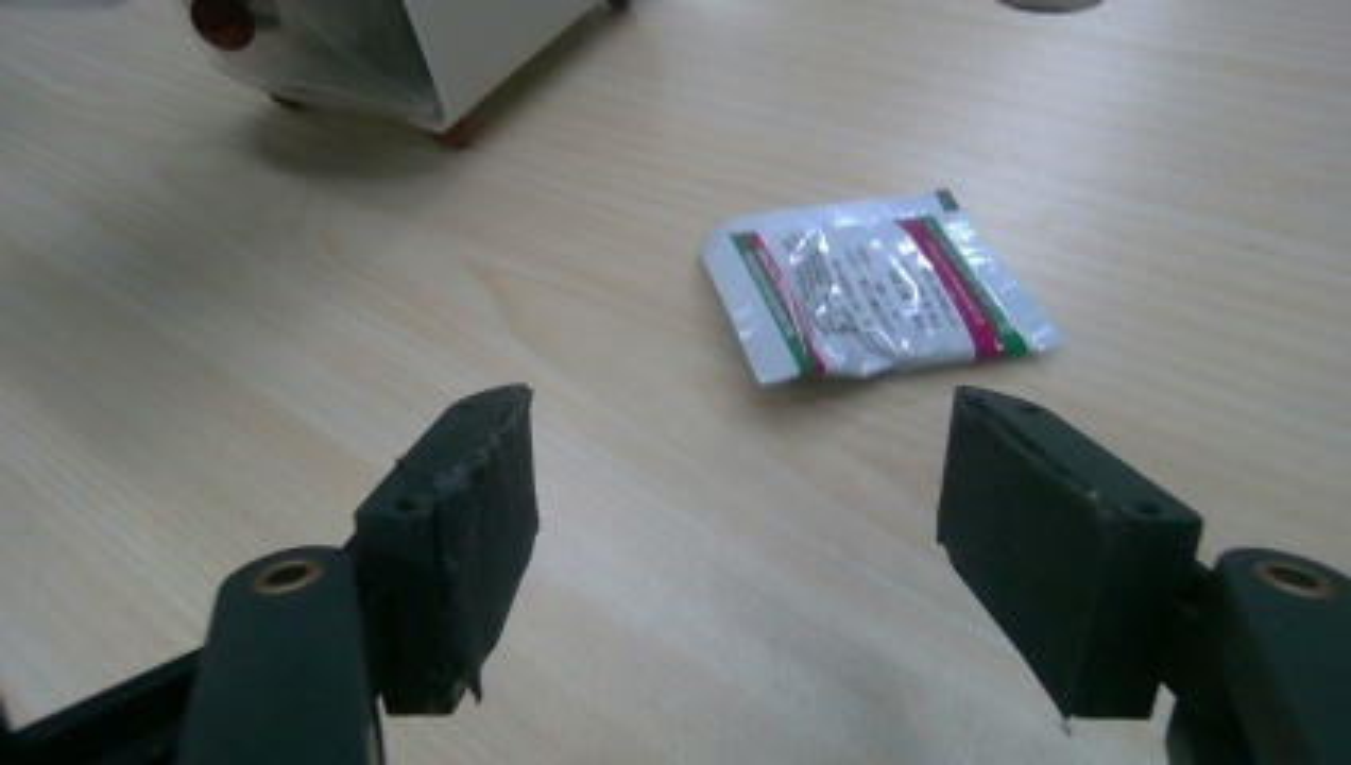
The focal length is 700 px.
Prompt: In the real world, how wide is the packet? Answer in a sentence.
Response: The packet is approximately 0.081 m in width.

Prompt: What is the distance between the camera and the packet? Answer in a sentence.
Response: Relative to the camera, the packet sits at a depth of 0.186 m.

